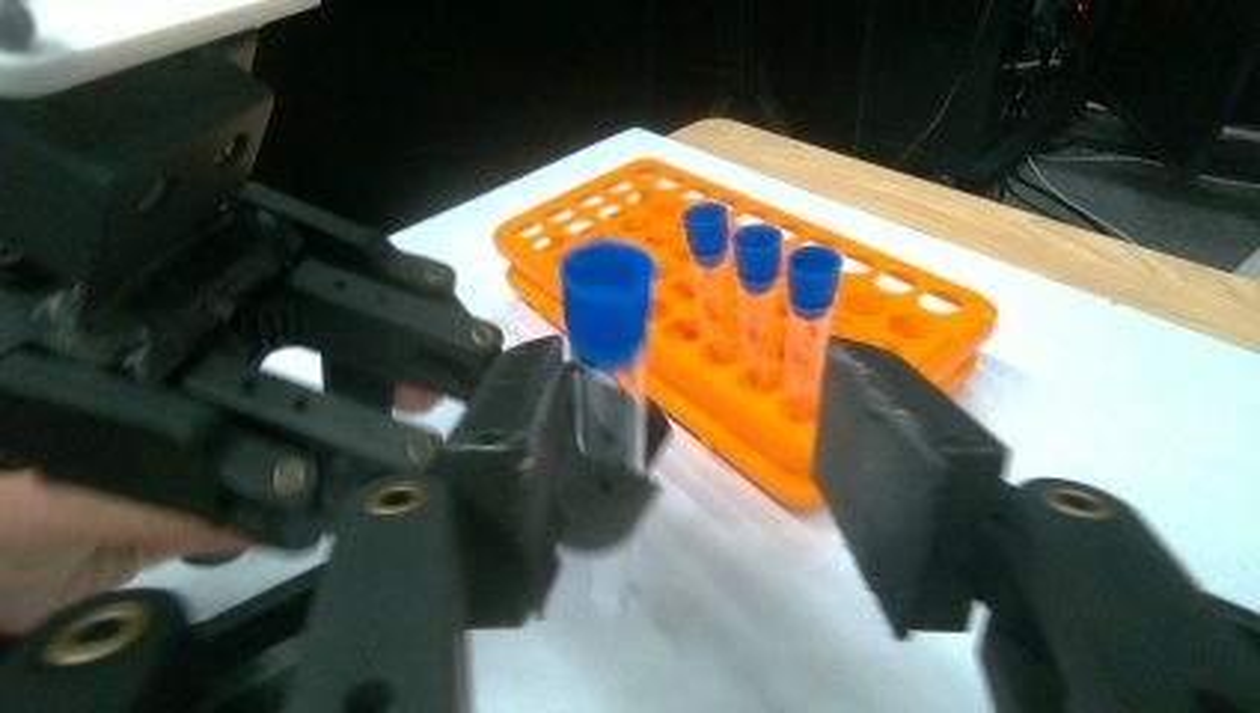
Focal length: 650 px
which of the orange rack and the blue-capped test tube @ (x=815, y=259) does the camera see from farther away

the orange rack

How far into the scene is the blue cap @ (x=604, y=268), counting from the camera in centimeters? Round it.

11 centimeters

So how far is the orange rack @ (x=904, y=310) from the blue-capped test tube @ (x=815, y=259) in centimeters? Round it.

10 centimeters

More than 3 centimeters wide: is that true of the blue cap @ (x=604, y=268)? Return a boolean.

false

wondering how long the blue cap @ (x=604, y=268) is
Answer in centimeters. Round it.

2 centimeters

